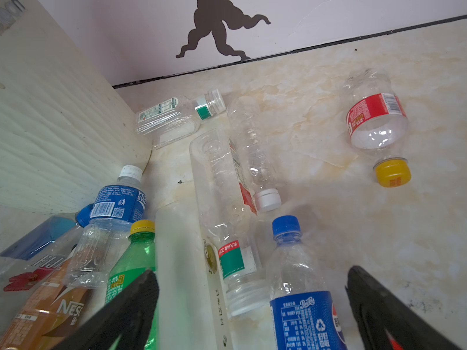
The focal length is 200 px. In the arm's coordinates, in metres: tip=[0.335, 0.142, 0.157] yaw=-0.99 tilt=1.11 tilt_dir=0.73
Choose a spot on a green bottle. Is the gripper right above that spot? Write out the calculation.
Green bottle: at (136, 260)
Spot straight below the gripper: (281, 294)
Gap right in the picture ≈ -0.164 m
Gap up in the picture ≈ 0.036 m
Picture right, in the arm's axes = (cos(yaw), sin(yaw)) = (cos(-0.99), sin(-0.99)) = (0.549, -0.836)
Picture up, in the arm's axes = (-sin(yaw), cos(yaw)) = (0.836, 0.549)
Move = gap right × picture right + gap up × picture up = -0.164 × (0.549, -0.836) + 0.036 × (0.836, 0.549) = (-0.060, 0.157) m
Goal = tip + move = (0.335, 0.142) + (-0.060, 0.157) = (0.275, 0.299) m
Length of the move = √((-0.060)² + 0.157²) = 0.168 m
Lined up (within 0.02 m)? 0.168 ≥ 0.02, so no
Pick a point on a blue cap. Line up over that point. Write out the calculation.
Blue cap: at (286, 224)
Spot straight below the gripper: (281, 294)
Gap right in the picture ≈ 0.009 m
Gap up in the picture ≈ 0.061 m
Picture right, in the arm's axes = (cos(yaw), sin(yaw)) = (cos(-0.99), sin(-0.99)) = (0.549, -0.836)
Picture up, in the arm's axes = (-sin(yaw), cos(yaw)) = (0.836, 0.549)
Move = gap right × picture right + gap up × picture up = 0.009 × (0.549, -0.836) + 0.061 × (0.836, 0.549) = (0.056, 0.026) m
Goal = tip + move = (0.335, 0.142) + (0.056, 0.026) = (0.391, 0.168) m
Length of the move = √(0.056² + 0.026²) = 0.062 m
Lined up before the move (within 0.02 m)? 0.062 ≥ 0.02, so no
